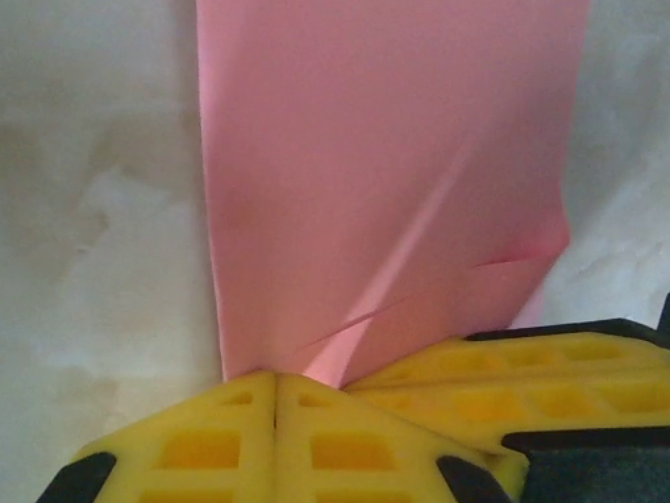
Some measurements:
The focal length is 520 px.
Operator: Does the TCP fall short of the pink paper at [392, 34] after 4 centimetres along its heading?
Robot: No
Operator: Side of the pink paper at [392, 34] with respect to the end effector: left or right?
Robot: Right
